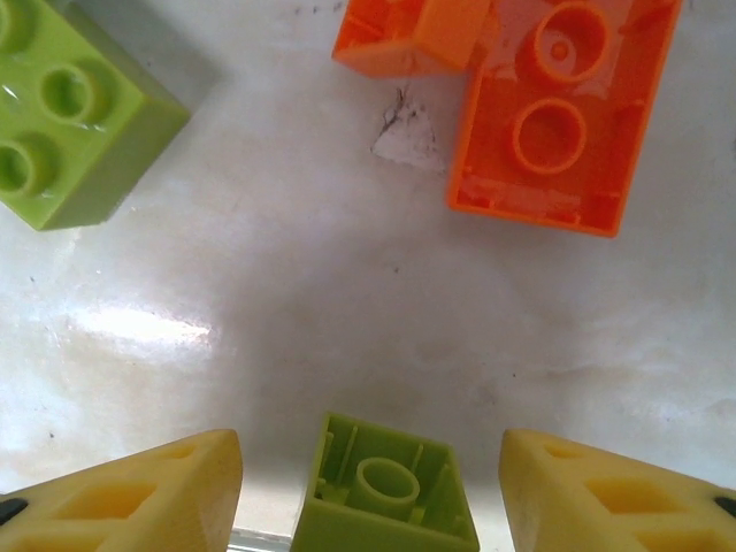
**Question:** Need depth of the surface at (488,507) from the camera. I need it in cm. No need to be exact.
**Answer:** approximately 11 cm

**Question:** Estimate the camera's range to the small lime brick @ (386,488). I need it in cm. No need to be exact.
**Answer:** approximately 9 cm

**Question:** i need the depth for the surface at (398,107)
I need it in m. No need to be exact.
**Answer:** approximately 0.09 m

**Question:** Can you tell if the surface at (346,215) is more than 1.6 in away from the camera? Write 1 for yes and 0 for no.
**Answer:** 1

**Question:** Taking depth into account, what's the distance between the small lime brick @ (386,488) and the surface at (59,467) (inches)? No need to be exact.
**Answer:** approximately 3 in

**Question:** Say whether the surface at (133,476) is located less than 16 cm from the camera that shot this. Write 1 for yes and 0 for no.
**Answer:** 1

